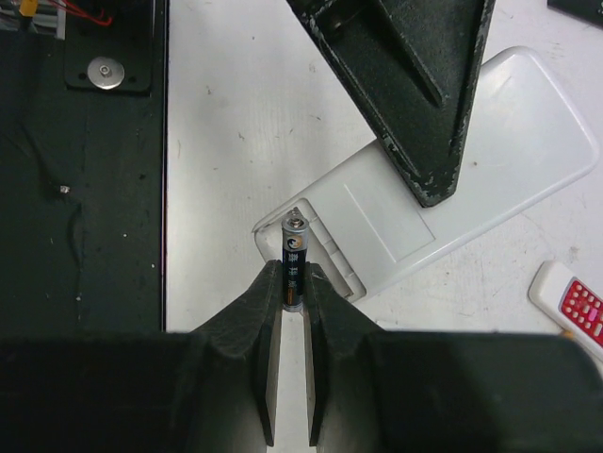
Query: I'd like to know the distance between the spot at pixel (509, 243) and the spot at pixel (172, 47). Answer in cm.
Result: Estimated: 39.7 cm.
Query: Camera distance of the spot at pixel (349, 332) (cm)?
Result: Close to 8.0 cm.
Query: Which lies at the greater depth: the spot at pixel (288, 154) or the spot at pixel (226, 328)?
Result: My answer is the spot at pixel (288, 154).
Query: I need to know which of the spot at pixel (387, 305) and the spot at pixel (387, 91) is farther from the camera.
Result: That's the spot at pixel (387, 305).
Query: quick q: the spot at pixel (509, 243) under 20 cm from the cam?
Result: no
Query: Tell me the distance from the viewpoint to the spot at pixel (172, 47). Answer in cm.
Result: Close to 34.5 cm.
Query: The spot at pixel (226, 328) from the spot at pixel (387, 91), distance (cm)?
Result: Looks like 9.8 cm.
